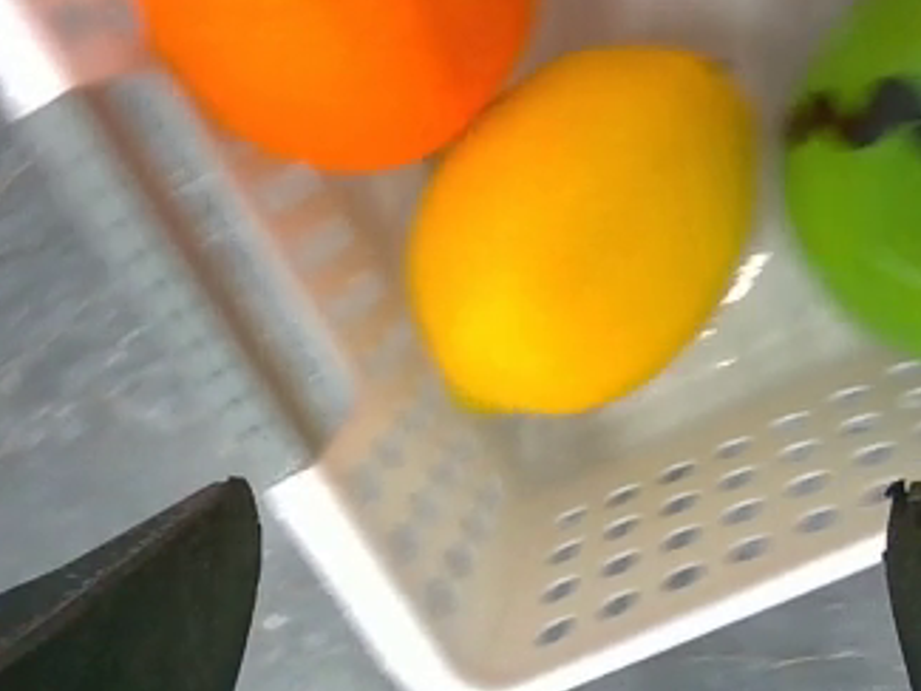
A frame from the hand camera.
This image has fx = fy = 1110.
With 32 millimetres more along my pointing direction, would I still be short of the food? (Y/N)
Y.
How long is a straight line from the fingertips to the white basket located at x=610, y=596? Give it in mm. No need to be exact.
89 millimetres.
